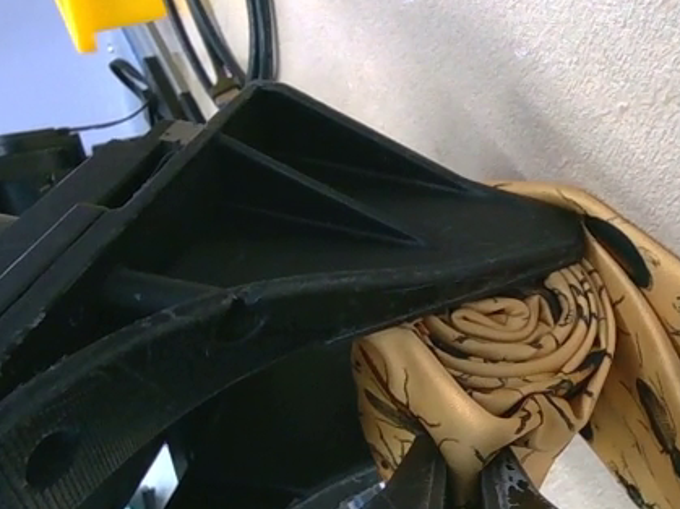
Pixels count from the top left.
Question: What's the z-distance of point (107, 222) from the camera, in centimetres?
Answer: 12.6

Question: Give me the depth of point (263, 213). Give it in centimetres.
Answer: 14.9

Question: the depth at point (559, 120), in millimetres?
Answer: 155

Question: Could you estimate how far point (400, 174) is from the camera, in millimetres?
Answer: 159

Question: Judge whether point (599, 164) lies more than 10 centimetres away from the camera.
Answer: yes

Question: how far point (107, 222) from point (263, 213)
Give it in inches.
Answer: 1.3

